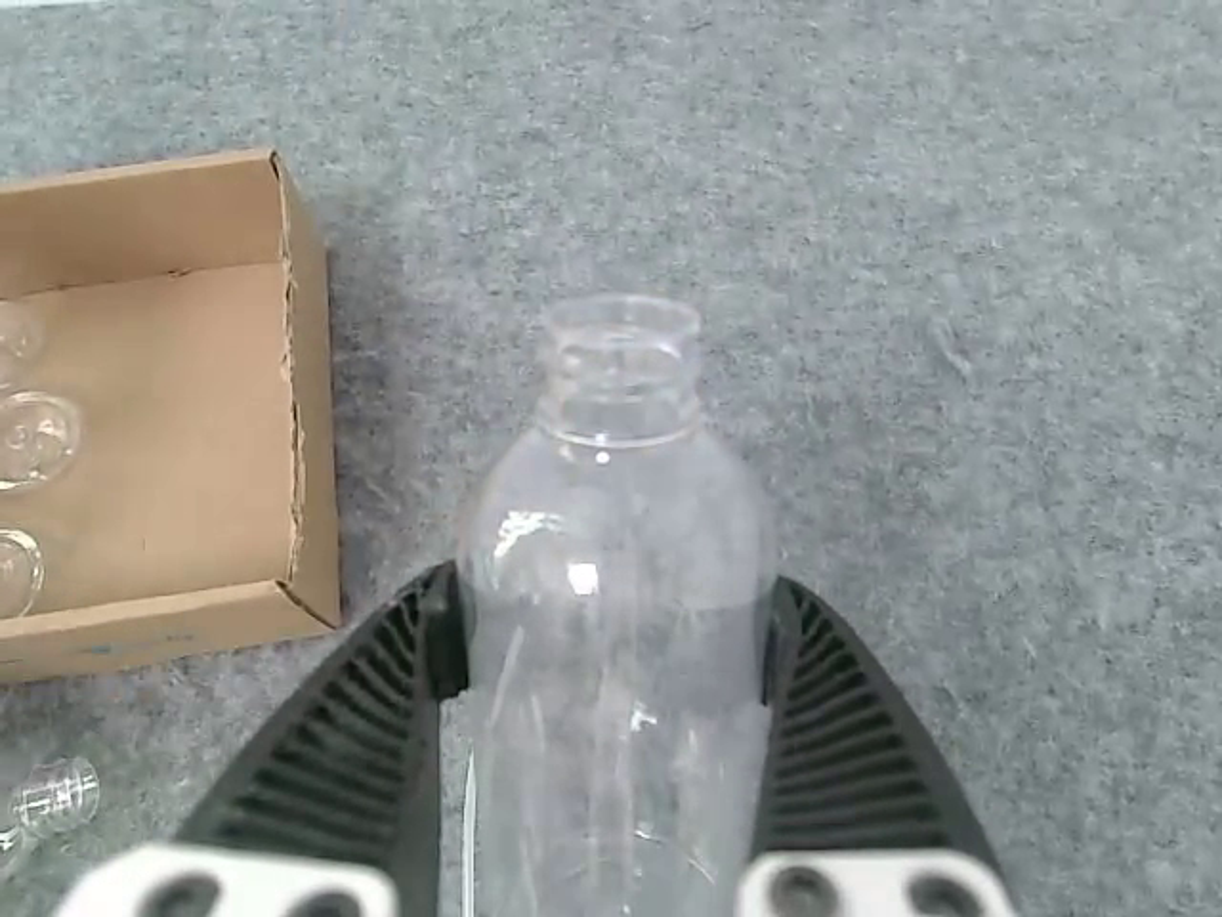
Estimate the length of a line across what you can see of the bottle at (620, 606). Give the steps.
True span ≈ 4.4 cm
Edge pixels: (464, 606), (766, 606)
Apparent span = 766 − 464 = 302 px
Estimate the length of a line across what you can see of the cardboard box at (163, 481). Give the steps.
True span ≈ 16.0 cm
Edge pixels: (149, 166), (171, 656)
Apparent span = √((171 − 149)² + (656 − 166)²) = 490 px
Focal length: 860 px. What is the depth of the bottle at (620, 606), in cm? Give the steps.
Distance from the camera = focal length × true span ÷ apparent span = 860 × 4.4 ÷ 302 = 12.5 cm
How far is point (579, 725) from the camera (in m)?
0.130
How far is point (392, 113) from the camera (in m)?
0.359
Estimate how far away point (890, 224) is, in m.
0.326
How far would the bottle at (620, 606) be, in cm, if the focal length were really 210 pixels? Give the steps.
Distance from the camera = focal length × true span ÷ apparent span = 210 × 4.4 ÷ 302 = 3.1 cm
